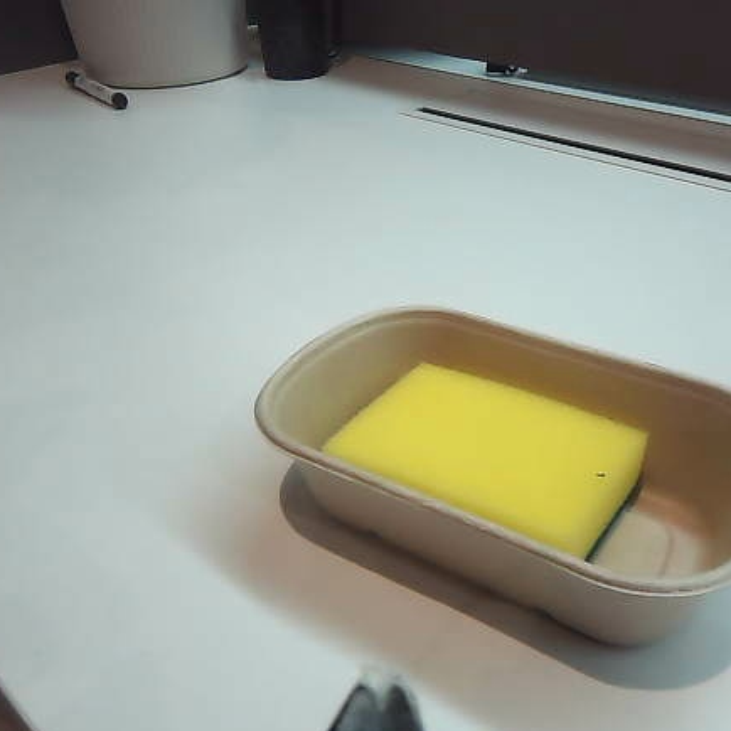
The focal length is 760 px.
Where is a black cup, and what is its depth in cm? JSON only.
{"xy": [295, 46], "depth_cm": 85.8}
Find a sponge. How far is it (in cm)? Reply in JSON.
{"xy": [543, 467], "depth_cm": 26.7}
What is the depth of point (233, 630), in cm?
25.6
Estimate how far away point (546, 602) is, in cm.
24.3
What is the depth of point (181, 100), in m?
0.81
